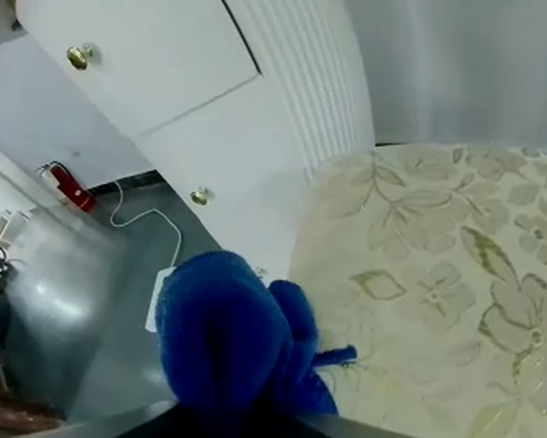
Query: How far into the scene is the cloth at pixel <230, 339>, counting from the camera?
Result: It's about 84 mm away.
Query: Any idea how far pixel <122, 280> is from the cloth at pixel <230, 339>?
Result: Roughly 1017 mm in a straight line.
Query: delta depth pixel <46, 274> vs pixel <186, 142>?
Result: My estimate is 845 mm.
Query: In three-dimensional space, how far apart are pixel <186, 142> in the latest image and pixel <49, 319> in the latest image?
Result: About 1315 mm, straight-line.
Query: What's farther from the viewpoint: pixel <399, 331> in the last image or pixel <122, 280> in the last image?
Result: Probably pixel <122, 280> in the last image.
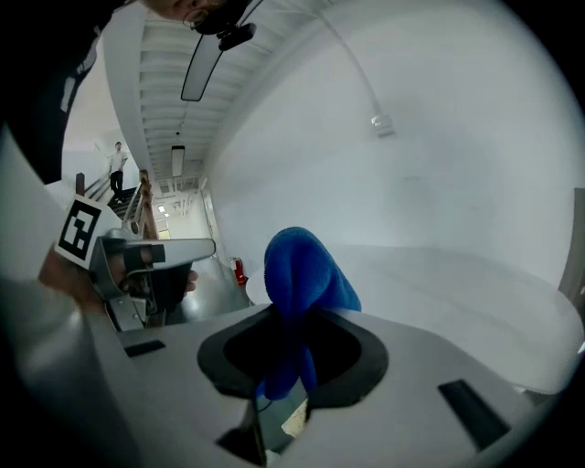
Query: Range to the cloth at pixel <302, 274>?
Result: It's 98 mm away.
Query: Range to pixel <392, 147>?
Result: I'd estimate 464 mm.
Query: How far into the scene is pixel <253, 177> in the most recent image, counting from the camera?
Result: Somewhere near 1263 mm.
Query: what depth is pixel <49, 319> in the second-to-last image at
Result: 866 mm or so.
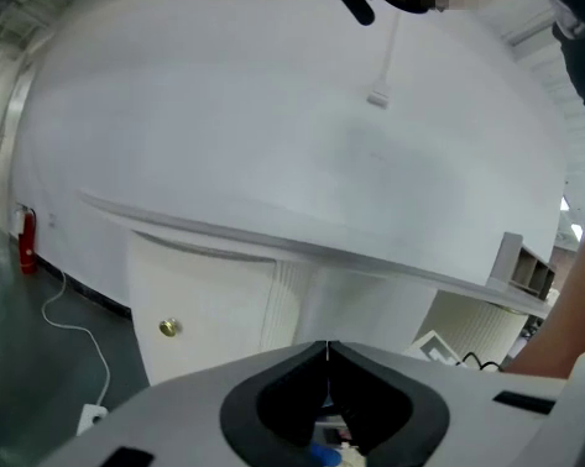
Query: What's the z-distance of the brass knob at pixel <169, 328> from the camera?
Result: Depth: 232 mm.
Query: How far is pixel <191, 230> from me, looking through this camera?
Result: Maybe 162 mm.
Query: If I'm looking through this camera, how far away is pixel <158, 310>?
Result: The camera is 235 mm from pixel <158, 310>.
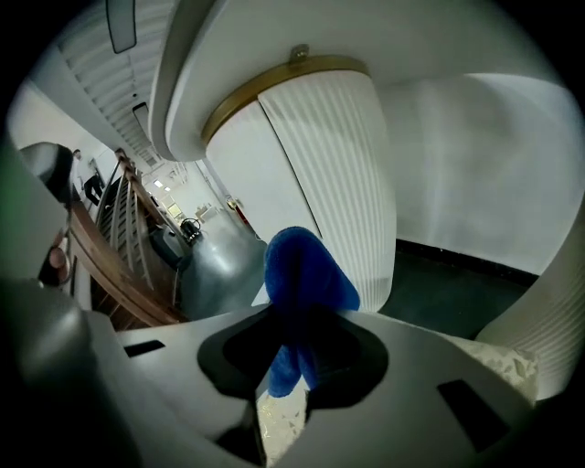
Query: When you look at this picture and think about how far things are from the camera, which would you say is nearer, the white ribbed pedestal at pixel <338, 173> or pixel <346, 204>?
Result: It's the white ribbed pedestal at pixel <338, 173>.
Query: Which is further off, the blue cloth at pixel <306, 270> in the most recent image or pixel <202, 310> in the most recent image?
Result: That's pixel <202, 310> in the most recent image.
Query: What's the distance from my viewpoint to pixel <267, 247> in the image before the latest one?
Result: Pixel <267, 247> in the image before the latest one sits about 168 mm away.
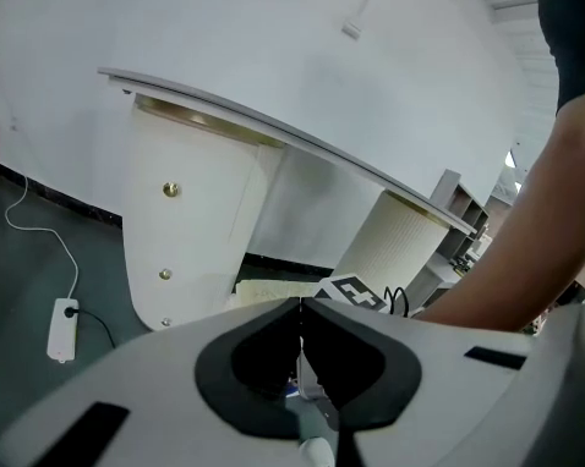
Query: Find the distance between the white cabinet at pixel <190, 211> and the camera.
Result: I'd say 340 mm.
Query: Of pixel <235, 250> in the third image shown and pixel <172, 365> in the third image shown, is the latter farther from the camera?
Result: yes
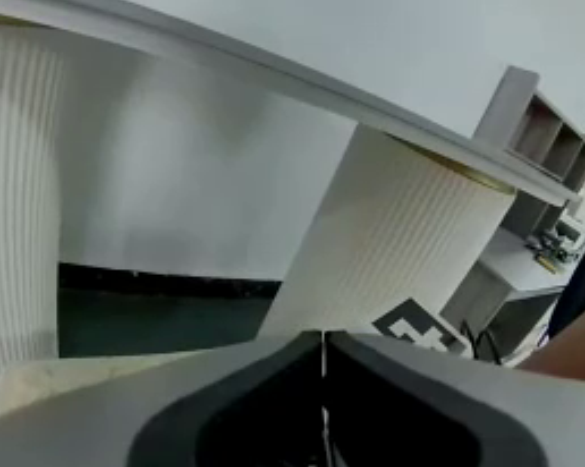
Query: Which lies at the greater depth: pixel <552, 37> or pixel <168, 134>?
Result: That would be pixel <552, 37>.
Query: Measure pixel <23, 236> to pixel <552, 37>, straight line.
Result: Close to 1543 mm.
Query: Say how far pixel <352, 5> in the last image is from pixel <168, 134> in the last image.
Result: I'd say 511 mm.
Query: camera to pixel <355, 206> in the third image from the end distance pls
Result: Maybe 202 mm.
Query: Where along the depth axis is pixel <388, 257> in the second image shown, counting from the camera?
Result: Roughly 595 mm from the viewpoint.
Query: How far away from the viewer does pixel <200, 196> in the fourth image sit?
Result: Somewhere near 3347 mm.
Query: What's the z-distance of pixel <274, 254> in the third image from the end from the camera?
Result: About 97 mm.
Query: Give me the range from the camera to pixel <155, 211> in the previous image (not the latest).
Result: It's roughly 317 mm from the lens.
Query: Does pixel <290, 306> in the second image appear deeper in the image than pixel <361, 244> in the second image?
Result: no
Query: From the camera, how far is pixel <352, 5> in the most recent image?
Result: Estimated at 651 mm.
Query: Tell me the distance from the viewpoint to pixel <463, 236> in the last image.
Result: About 453 mm from the camera.
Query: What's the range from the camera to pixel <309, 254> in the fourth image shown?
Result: About 99 mm.
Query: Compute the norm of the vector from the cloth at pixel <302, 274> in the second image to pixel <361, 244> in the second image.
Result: Straight line: 686 mm.
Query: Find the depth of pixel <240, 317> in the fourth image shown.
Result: The depth is 75 mm.
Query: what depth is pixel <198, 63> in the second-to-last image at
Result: Approximately 487 mm.
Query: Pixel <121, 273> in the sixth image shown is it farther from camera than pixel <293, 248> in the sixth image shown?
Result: no
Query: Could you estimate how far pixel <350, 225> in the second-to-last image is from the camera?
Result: It's roughly 1078 mm from the lens.
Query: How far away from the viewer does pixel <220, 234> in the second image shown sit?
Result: Estimated at 2564 mm.
